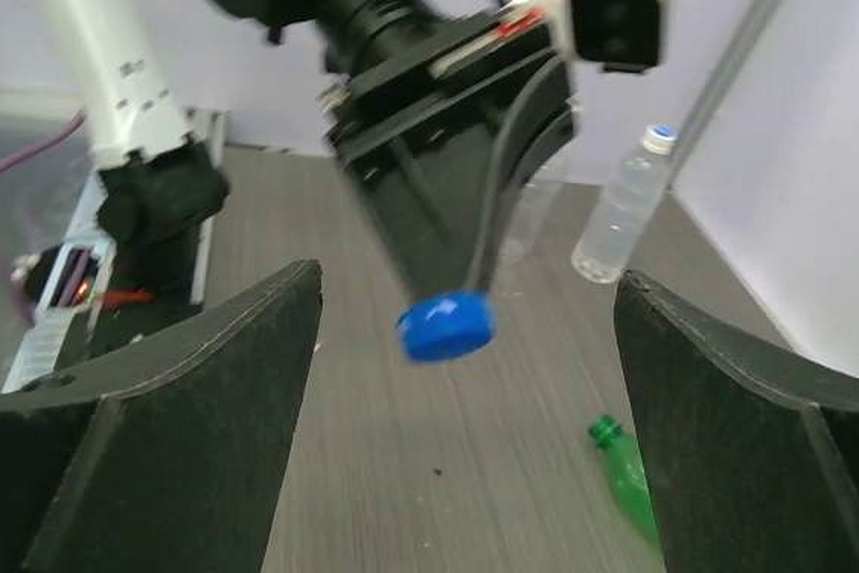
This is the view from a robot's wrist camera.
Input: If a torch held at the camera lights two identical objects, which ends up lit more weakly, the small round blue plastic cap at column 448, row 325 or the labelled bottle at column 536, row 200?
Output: The labelled bottle
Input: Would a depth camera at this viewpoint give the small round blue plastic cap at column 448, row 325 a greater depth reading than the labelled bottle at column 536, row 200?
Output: No
